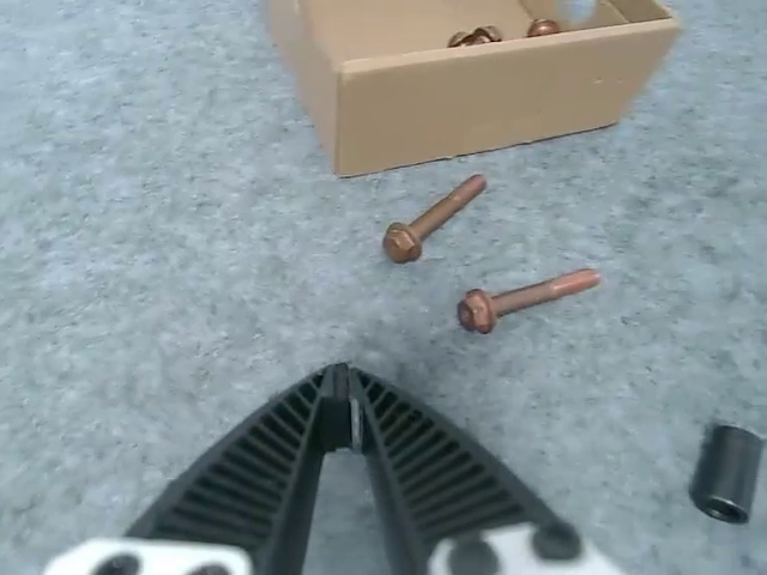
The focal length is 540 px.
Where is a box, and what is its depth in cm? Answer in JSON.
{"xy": [392, 98], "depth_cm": 26.3}
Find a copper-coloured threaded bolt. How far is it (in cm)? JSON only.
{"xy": [542, 26], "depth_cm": 36.9}
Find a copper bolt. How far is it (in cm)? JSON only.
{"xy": [481, 308], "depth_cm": 23.4}
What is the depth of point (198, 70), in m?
0.326
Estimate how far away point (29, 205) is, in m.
0.257
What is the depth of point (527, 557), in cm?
7.2
